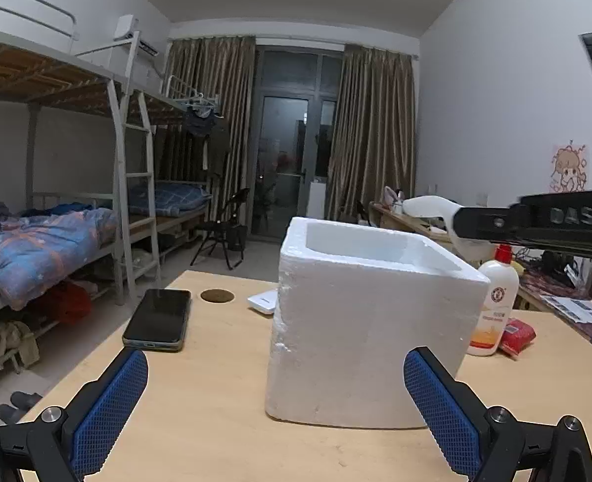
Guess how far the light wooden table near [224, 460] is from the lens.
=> Roughly 0.191 m.
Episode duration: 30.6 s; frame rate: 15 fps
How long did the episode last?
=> 30.6 s
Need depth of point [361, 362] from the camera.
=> Estimated at 0.225 m.
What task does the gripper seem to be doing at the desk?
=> Handling a white foam box
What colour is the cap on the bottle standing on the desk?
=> Red
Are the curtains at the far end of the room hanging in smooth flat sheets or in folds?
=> Folds
